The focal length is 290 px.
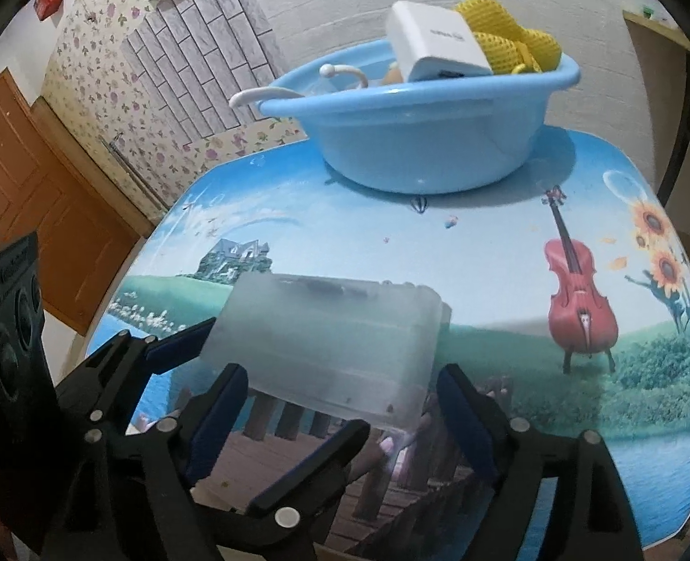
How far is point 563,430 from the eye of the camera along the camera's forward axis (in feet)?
0.274

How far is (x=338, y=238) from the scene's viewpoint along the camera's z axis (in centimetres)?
19.6

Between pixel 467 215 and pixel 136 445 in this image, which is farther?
pixel 467 215

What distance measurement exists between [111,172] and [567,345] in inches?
83.70

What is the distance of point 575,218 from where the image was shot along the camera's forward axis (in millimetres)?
143

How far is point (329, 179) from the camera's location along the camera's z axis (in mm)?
249

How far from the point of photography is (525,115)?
0.388 feet

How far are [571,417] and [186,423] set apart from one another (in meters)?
0.152

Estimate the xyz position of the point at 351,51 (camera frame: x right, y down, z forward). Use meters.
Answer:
(0.008, -0.260, 0.244)

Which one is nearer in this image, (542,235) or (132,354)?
(132,354)

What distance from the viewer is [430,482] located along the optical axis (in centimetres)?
9.3

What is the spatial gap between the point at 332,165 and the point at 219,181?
215 millimetres

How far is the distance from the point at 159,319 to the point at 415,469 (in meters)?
0.234

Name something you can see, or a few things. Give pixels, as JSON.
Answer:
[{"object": "brown door", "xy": [35, 198]}]

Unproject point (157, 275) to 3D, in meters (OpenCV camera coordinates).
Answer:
(-0.204, -0.006, 0.262)

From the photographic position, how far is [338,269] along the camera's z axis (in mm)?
179

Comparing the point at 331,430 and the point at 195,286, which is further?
the point at 195,286

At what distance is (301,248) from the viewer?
203 mm
